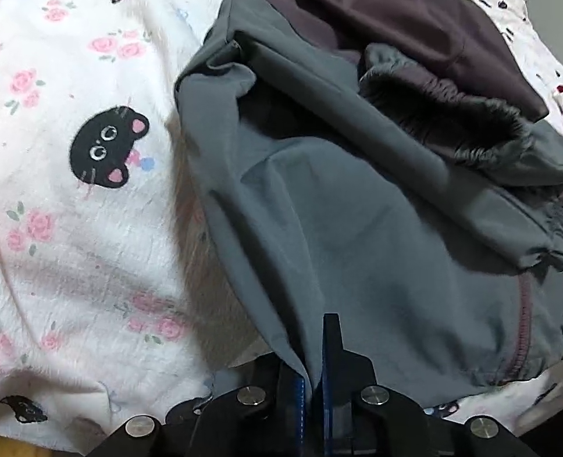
Prompt: what depth is the spot at (249, 288) at
Report lengths in centimeters.
Response: 9.5

Prompt: Please tell me the depth of the spot at (349, 8) as seen from the camera. Report lengths in centimeters.
Response: 17.5

Prompt: Estimate how far from the lens the spot at (41, 20) is. Report lengths in centimeters.
Response: 12.6

Prompt: What is the depth value of the spot at (99, 284) (centimeters)?
Response: 12.3

